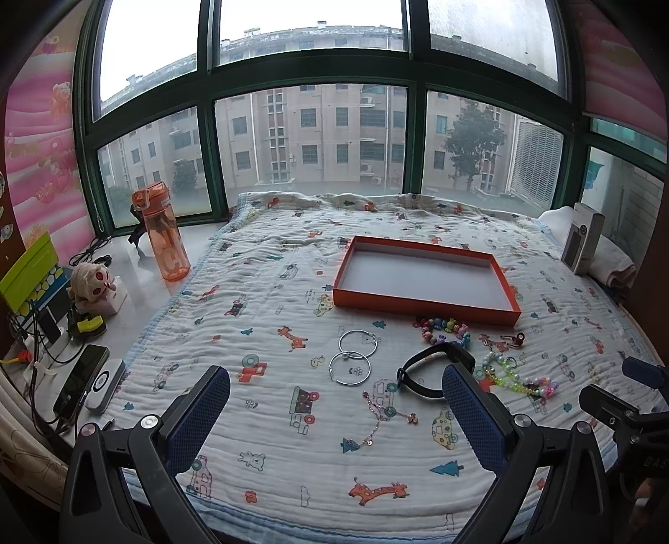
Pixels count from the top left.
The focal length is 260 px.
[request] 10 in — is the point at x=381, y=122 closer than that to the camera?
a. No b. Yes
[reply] a
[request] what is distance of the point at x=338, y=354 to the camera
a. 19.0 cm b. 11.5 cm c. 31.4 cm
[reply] c
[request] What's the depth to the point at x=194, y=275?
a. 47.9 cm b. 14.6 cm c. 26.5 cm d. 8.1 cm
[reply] a
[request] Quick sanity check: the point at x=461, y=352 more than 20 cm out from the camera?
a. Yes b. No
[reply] a
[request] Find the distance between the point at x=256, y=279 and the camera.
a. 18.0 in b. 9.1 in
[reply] a
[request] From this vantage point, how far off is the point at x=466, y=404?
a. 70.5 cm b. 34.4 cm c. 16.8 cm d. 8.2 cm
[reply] d
